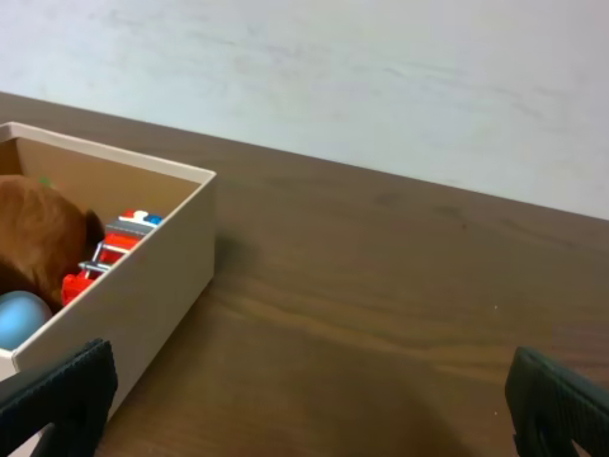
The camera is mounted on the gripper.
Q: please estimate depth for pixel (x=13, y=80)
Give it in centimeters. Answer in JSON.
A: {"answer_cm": 64.8}
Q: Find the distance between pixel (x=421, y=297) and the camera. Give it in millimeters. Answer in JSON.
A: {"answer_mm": 377}
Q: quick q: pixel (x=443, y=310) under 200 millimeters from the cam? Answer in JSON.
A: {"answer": false}
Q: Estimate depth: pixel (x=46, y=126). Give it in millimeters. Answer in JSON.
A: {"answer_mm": 575}
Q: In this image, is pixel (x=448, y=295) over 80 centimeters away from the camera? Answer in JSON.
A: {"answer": false}
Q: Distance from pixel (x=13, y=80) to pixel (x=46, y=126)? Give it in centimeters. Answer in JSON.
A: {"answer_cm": 15.4}
